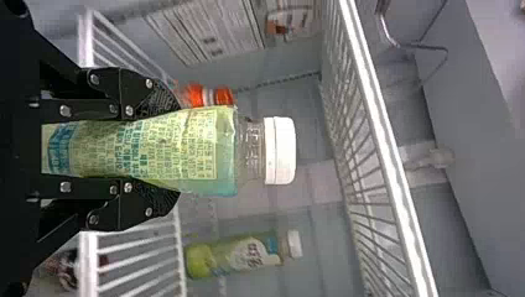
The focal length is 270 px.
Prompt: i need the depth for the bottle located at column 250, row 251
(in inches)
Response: I'd say 15.3 in.

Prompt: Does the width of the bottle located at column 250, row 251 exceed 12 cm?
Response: No

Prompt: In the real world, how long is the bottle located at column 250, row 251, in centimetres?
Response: Probably 17.2 cm.

